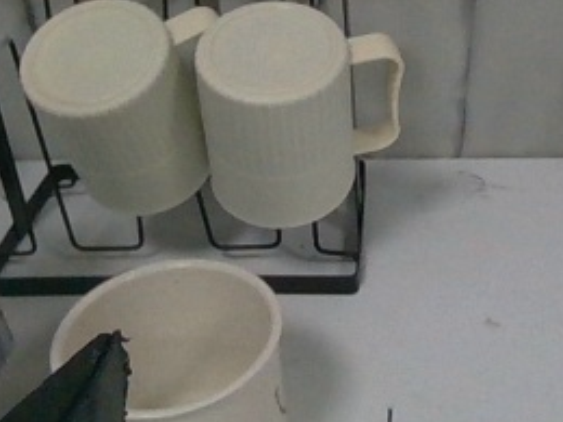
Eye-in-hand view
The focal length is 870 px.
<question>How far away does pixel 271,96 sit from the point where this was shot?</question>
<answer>40.4 cm.</answer>
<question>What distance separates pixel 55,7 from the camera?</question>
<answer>52.2 cm.</answer>
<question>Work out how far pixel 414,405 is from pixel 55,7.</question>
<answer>31.0 cm.</answer>
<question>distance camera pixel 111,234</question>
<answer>56.9 cm.</answer>
